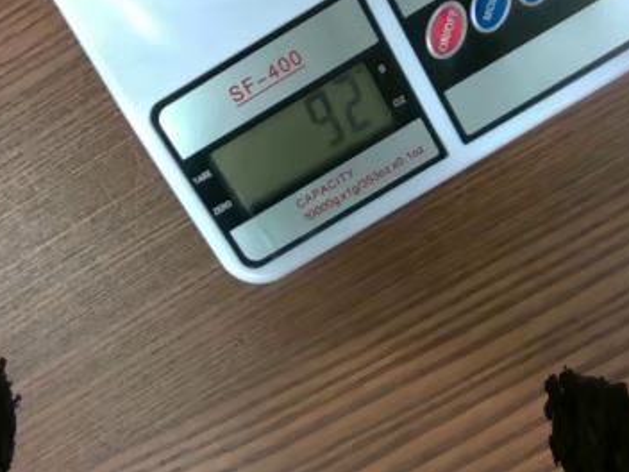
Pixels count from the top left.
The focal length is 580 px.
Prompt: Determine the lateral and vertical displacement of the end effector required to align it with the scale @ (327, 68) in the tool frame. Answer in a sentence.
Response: The alignment correction needed for the scale @ (327, 68) in the gripper's frame is 9 millimetres right and 33 millimetres up.

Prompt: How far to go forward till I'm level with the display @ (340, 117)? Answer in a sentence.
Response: Ignoring sideways offset, the display @ (340, 117) is ahead of the fingertips along the approach axis by 86 millimetres.

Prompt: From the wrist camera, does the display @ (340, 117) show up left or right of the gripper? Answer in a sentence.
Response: The lateral correction needed for the display @ (340, 117) is to the right.

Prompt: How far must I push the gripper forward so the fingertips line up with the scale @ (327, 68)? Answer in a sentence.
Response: The remaining forward travel before the fingers are even with the scale @ (327, 68) is 90 millimetres.

